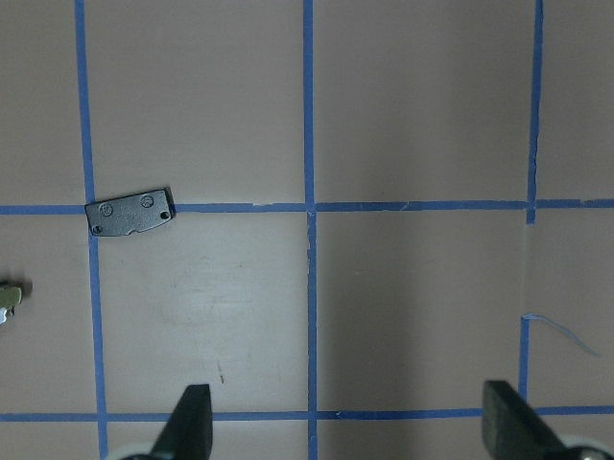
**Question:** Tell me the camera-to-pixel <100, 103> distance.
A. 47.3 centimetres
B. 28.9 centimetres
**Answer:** A

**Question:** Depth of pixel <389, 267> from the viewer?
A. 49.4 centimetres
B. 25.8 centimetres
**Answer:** A

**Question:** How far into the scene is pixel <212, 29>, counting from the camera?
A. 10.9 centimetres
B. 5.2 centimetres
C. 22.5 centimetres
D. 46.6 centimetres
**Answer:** D

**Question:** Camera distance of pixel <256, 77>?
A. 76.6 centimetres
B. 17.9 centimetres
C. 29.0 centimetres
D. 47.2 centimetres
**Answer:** D

